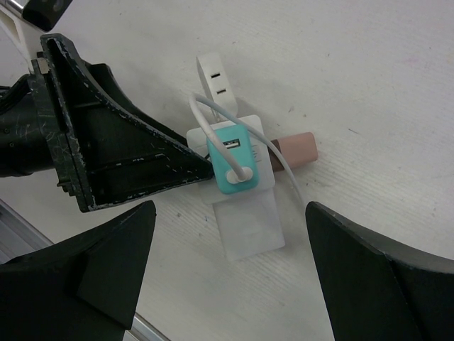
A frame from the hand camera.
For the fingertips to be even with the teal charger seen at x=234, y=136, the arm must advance 4.4 cm.
